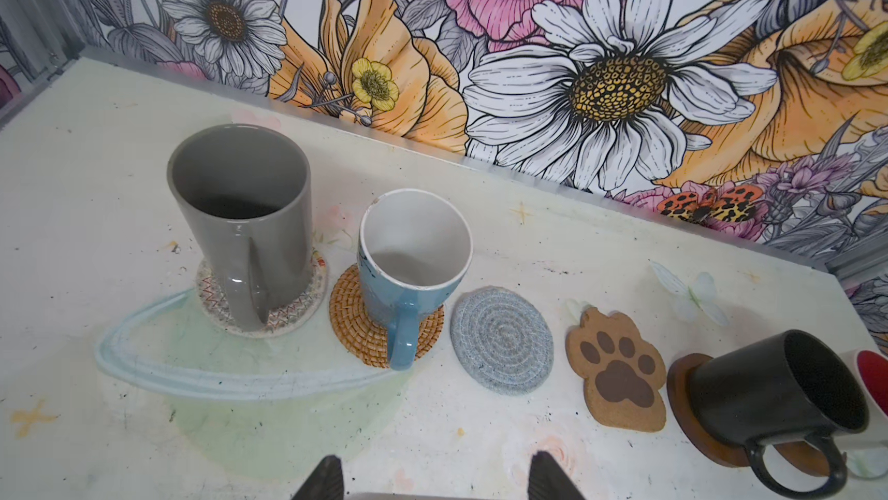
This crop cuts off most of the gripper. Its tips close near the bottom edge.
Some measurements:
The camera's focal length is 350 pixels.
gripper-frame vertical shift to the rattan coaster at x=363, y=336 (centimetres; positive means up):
-9.7
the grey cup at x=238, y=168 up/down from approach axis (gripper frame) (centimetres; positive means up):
+4.1
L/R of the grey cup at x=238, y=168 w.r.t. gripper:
left
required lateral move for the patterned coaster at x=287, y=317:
left
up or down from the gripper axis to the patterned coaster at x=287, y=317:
down
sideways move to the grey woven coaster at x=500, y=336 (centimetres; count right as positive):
+6.6
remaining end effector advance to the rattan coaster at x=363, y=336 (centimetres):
19.6
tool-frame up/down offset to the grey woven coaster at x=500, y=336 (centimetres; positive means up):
-11.8
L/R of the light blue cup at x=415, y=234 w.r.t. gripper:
left
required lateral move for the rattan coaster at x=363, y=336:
left
